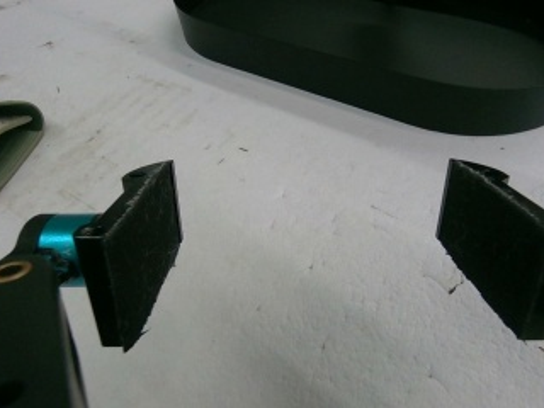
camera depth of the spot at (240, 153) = 20.2 centimeters.
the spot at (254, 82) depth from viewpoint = 24.4 centimeters.
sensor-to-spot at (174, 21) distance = 31.4 centimeters.
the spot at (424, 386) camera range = 12.0 centimeters.
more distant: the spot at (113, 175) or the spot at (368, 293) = The spot at (113, 175).
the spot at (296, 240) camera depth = 16.2 centimeters.
